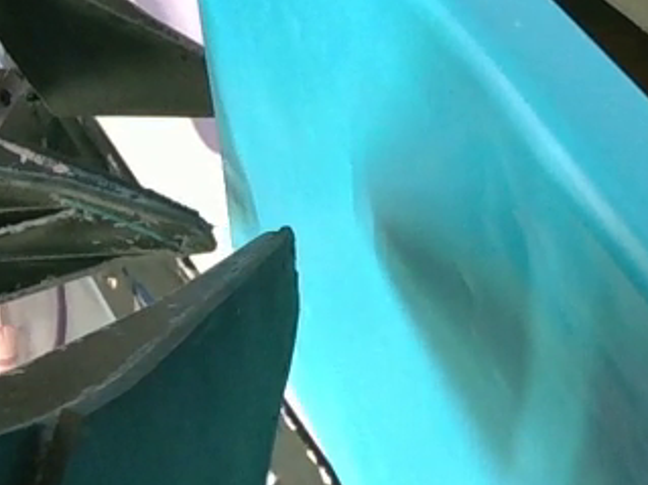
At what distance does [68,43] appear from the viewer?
285 mm

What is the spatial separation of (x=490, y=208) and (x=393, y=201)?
34 millimetres

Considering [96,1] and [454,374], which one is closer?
[454,374]

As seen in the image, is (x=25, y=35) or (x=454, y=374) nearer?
(x=454, y=374)

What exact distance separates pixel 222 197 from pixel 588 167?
37.7cm

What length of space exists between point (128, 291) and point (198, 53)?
0.340 metres

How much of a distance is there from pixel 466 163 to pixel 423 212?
0.81 inches

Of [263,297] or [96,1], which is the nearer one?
[263,297]

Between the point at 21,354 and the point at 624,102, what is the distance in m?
0.907

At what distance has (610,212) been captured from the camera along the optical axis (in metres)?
0.075

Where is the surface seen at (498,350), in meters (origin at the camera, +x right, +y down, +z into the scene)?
(0.022, 0.014, 0.110)

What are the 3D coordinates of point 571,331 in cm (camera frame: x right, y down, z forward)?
(2.5, 0.9, 8.8)

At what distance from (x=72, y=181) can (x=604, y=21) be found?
5.45 inches

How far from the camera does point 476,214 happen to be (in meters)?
0.101

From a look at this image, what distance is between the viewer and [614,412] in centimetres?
8.5

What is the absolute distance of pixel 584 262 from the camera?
80mm

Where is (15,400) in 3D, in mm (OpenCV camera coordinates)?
(-26, 14, 86)

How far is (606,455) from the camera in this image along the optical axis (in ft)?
0.299

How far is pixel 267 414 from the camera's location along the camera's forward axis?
5.36 inches

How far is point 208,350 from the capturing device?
110mm

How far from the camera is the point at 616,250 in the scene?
7.4 centimetres
